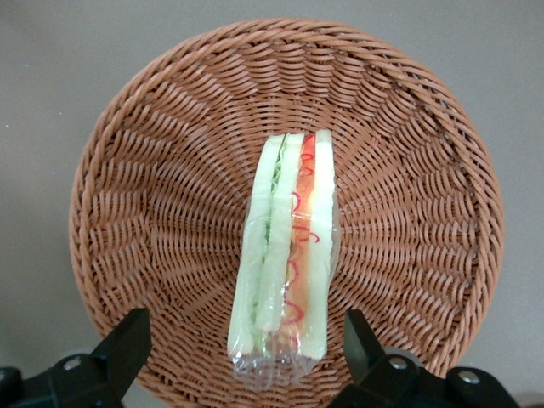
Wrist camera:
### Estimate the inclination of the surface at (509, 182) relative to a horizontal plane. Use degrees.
0 degrees

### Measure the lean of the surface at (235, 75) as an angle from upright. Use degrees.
31 degrees

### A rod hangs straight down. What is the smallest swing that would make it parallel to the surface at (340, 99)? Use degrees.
34 degrees

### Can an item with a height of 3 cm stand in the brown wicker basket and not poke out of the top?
yes

